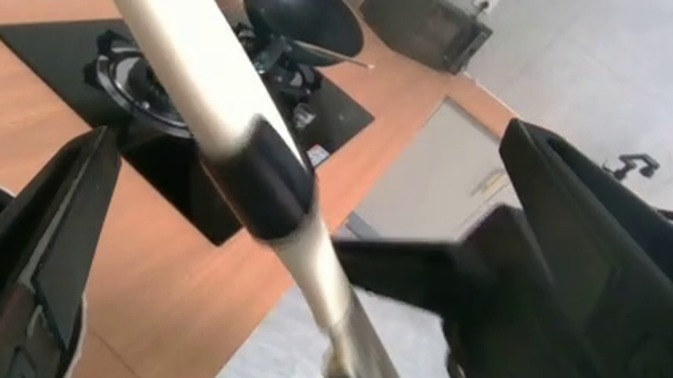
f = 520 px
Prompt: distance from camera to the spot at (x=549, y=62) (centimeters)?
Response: 214.5

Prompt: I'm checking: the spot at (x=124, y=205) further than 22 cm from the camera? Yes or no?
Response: Yes.

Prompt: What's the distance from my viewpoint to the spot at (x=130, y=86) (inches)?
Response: 26.2

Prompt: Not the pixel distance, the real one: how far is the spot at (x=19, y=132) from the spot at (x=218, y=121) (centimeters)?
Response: 51.1

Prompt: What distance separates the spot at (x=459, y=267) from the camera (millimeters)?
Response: 192

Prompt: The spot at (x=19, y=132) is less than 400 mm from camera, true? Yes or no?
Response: No.

